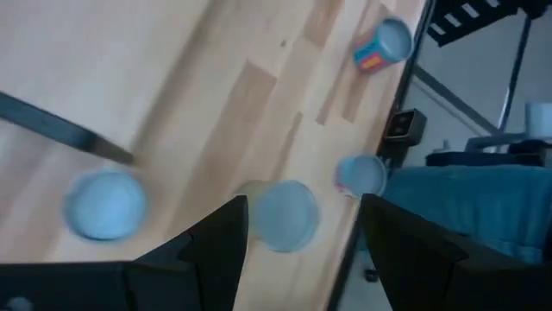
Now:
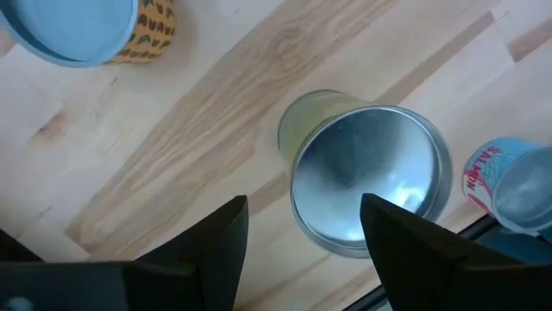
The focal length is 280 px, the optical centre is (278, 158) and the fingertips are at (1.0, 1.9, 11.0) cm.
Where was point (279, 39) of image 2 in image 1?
[209, 169]
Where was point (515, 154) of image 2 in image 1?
[348, 165]
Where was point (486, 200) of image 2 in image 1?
[351, 194]
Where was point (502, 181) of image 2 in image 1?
[351, 181]
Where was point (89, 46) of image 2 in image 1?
[118, 225]
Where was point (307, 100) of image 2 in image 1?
[245, 191]
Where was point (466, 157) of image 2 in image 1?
[331, 177]
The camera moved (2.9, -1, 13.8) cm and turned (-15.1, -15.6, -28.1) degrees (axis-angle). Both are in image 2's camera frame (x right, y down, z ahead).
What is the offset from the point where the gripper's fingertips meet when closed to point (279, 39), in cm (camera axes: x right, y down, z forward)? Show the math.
Match in image 1: (209, 169)
Lens distortion: small
Corrected for the turn = (209, 169) rotated by (15.1, 15.6, 28.1) degrees = (304, 81)
Shift in y = 81 - 39 = 42 px
Pixels from centre = 81 - 158 = -77 px
Depth = (focal length * move down - pixels from centre * move ahead) / shift = (280 * (-1) - (-77) * 13.8) / 42 = (-280 - (-1062.6)) / 42 = 782.6 / 42 = 18.6 cm
Right of the camera = (x - centre x) * depth / focal length = (279 - 278) * 18.6 / 280 = 0.1 cm
Down from the camera = (y - centre y) * depth / focal length = (39 - 158) * 18.6 / 280 = -7.9 cm
Offset = (right, down, depth) - fingertips = (0.1, -7.9, 18.6) - (1.0, 1.9, 11.0) = (-0.9, -9.8, 7.6) cm
Between the fingers? no
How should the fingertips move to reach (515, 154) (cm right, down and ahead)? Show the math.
Match in image 1: (348, 165)
Lens distortion: small
Corrected for the turn = (348, 165) rotated by (15.1, 15.6, 28.1) degrees = (441, 146)
Shift in x = 441 - 515 = -74 px
Pixels from centre = 441 - 278 = 163 px
Depth = (focal length * move right - pixels from centre * move ahead) / shift = (280 * 2.9 - 163 * 13.8) / (-74) = (812 - 2249.4) / (-74) = -1437.4 / (-74) = 19.4 cm
Right of the camera ≈ 16.6 cm
Down from the camera ≈ -0.3 cm
Offset = (right, down, depth) - fingertips = (16.6, -0.3, 19.4) - (1.0, 1.9, 11.0) = (15.6, -2.2, 8.4) cm
Between the fingers? no
